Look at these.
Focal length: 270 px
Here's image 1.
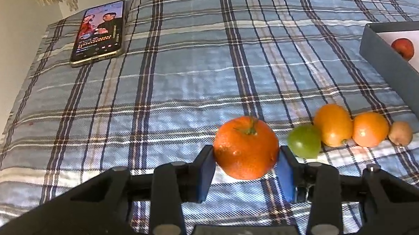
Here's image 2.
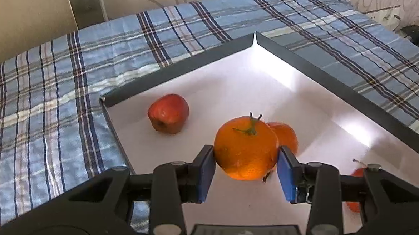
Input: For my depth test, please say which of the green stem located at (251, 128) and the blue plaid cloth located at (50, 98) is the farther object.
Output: blue plaid cloth
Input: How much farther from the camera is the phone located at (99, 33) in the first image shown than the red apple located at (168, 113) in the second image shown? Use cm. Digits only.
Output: 13
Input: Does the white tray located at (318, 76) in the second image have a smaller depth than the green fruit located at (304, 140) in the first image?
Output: no
